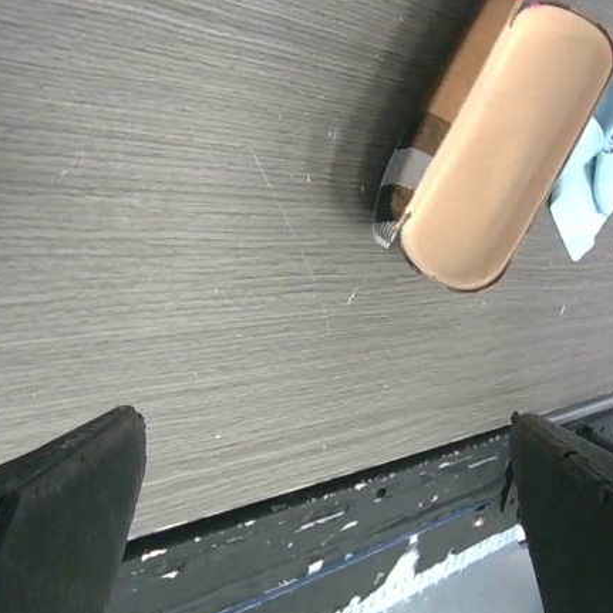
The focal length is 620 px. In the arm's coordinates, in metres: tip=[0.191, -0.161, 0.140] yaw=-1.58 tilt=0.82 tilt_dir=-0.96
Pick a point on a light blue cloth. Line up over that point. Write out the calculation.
Light blue cloth: pixel (585, 196)
Spot straight below the gripper: (110, 281)
Error right in the image ≈ 0.344 m
Error up in the image ≈ -0.013 m, after correcting for the viewing angle (in raw pixels, the point is above the landing spot)
Image right, in the arm's axes = (cos(yaw), sin(yaw)) = (cos(-1.58), sin(-1.58)) = (-0.009, -1.000)
Image up, in the arm's axes = (-sin(yaw), cos(yaw)) = (1.000, -0.009)
Move = error right × image right + error up × image up = 0.344 × (-0.009, -1.000) + (-0.013) × (1.000, -0.009) = (-0.016, -0.344) m
Goal = tip + move = (0.191, -0.161) + (-0.016, -0.344) = (0.175, -0.505) m
Distance to move = √((-0.016)² + (-0.344)²) = 0.344 m
Already lined up (within 0.02 m)? 0.344 ≥ 0.02, so no
